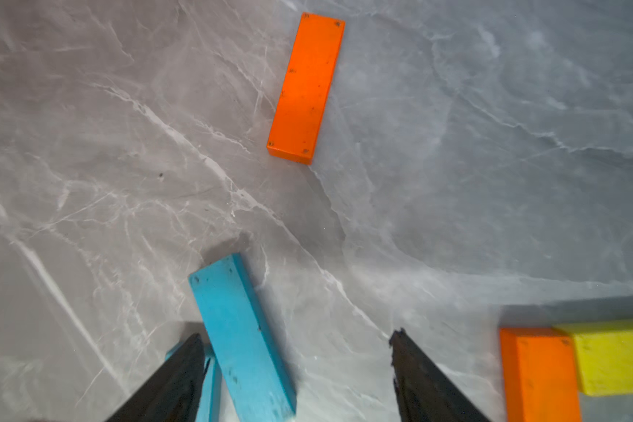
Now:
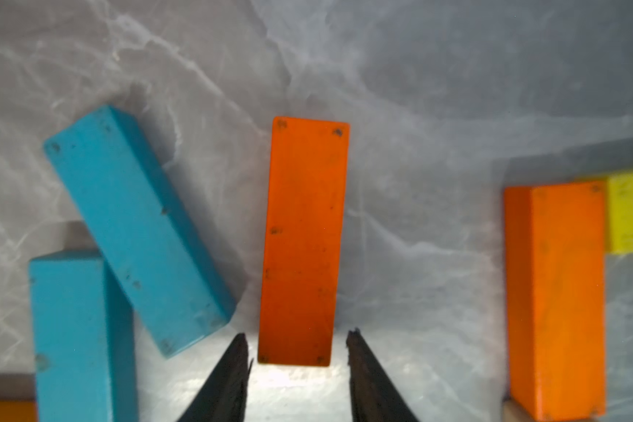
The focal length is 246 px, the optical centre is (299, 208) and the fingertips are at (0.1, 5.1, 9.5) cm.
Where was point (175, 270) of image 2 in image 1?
[262, 371]
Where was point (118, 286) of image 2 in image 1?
[222, 378]
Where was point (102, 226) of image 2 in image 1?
[218, 334]
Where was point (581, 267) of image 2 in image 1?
[561, 403]
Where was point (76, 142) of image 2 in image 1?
[209, 277]
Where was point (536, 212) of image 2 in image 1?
[521, 355]
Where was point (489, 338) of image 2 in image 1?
out of view
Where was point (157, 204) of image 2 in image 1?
[255, 323]
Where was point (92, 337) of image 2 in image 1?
[199, 416]
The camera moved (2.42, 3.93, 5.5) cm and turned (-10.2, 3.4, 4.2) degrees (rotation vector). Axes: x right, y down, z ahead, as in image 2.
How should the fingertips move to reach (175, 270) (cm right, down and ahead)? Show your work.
Match in image 1: (262, 371)
Lens distortion: small
With the camera's turn undone = (262, 371) rotated by (10.2, -3.4, -4.2) degrees = (261, 318)
Parallax in x = 261 - 175 = 86 px
Pixels from centre = 261 - 299 = -38 px
Depth = (focal length * move right - pixels from centre * move ahead) / parallax = (246 * 2.42 - (-38) * 5.5) / 86 = (595.32 - (-209)) / 86 = 804.32 / 86 = 9.4 cm
Right of the camera ~ -4.7 cm
Down from the camera ~ 2.2 cm
Offset = (right, down, depth) - fingertips = (-4.7, 2.2, 9.4) - (0.1, 5.1, 9.5) = (-4.8, -2.9, -0.1) cm
If I closed now, would that point be between the fingertips? no
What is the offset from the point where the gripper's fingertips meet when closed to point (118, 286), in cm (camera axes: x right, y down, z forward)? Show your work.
Match in image 1: (222, 378)
Lens distortion: small
With the camera's turn undone = (222, 378) rotated by (10.2, -3.4, -4.2) degrees = (224, 327)
Parallax in x = 224 - 118 = 106 px
Pixels from centre = 224 - 299 = -75 px
Depth = (focal length * move right - pixels from centre * move ahead) / parallax = (246 * 2.42 - (-75) * 5.5) / 106 = (595.32 - (-412.5)) / 106 = 1007.82 / 106 = 9.5 cm
Right of the camera ~ -7.0 cm
Down from the camera ~ 2.8 cm
Offset = (right, down, depth) - fingertips = (-7.0, 2.8, 9.5) - (0.1, 5.1, 9.5) = (-7.1, -2.3, 0.0) cm
If I closed now, would that point be between the fingertips? no
